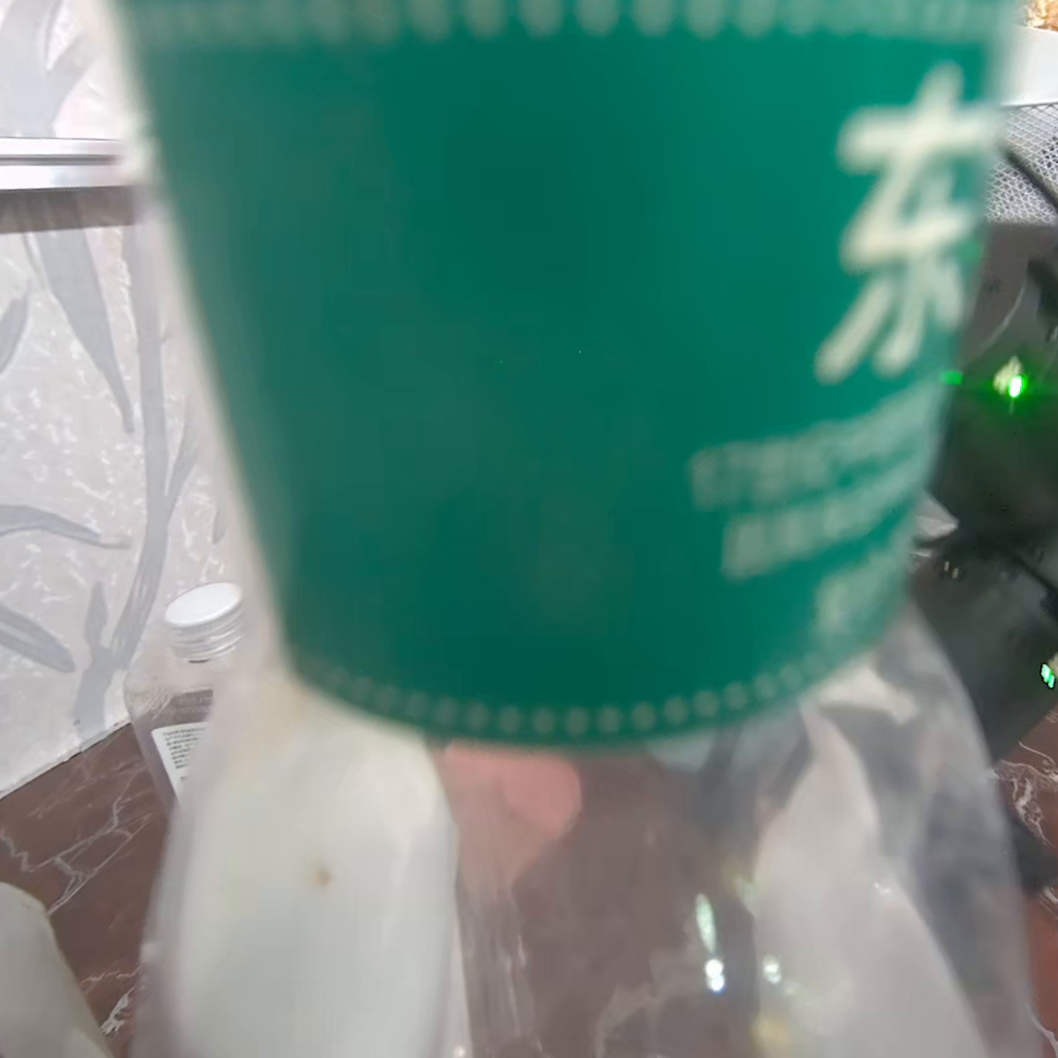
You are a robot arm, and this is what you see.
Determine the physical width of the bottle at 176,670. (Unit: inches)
1.8 inches
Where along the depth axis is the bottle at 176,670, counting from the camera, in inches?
13.6 inches
